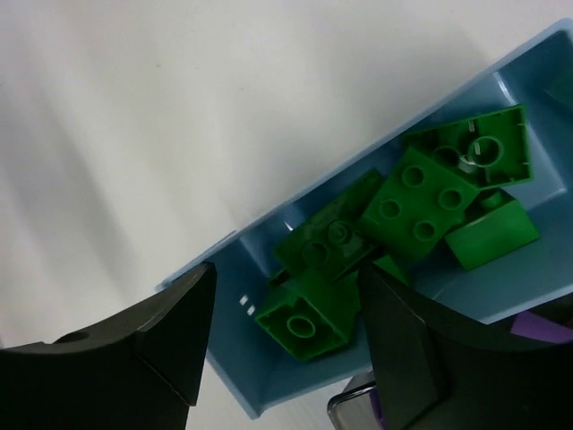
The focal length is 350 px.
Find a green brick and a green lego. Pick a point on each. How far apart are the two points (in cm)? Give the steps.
Green brick: pixel (484, 147), depth ≈ 15.2 cm
Green lego: pixel (498, 227), depth ≈ 14.8 cm
Difference in the image plane ≈ 3.5 cm
Depth difference = 15.2 − 14.8 = 0.4 cm
Distance = √(difference in the image plane² + depth difference²) = √(3.5² + 0.4²) = 3.5 cm
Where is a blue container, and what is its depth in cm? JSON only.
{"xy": [263, 376], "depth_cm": 17.0}
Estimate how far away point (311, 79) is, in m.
0.212
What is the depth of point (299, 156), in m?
0.217
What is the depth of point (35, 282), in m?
0.338
